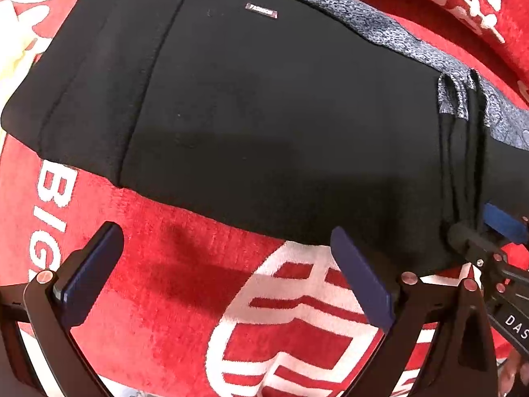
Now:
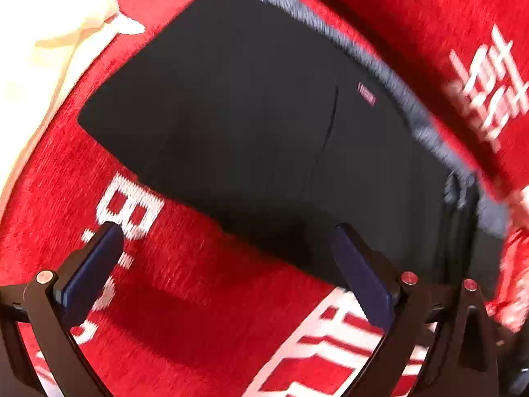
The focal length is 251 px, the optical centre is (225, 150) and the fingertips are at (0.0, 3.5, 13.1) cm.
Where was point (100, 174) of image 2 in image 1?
[35, 161]
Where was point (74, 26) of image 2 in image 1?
[3, 64]
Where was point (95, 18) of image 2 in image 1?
[15, 52]
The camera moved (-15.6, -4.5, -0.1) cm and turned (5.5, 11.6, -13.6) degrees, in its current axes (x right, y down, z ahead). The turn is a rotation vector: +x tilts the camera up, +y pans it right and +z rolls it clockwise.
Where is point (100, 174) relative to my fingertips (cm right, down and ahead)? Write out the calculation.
Match in image 1: (35, 161)
Lens distortion: too large to triangulate
Depth: about 13.7 cm
Right of the camera: about -7.5 cm
Down from the camera: about 1.4 cm
From the fingertips = (right, down, depth) - fingertips = (-7.5, 1.4, 13.7) - (0.0, 3.5, 13.1) = (-7.5, -2.1, 0.6) cm
Between the fingers? no
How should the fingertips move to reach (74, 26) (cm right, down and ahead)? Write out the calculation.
Match in image 1: (3, 64)
Lens distortion: too large to triangulate
Depth: about 13.7 cm
Right of the camera: about -10.6 cm
Down from the camera: about -8.7 cm
From the fingertips = (right, down, depth) - fingertips = (-10.6, -8.7, 13.7) - (0.0, 3.5, 13.1) = (-10.6, -12.2, 0.6) cm
Between the fingers? no
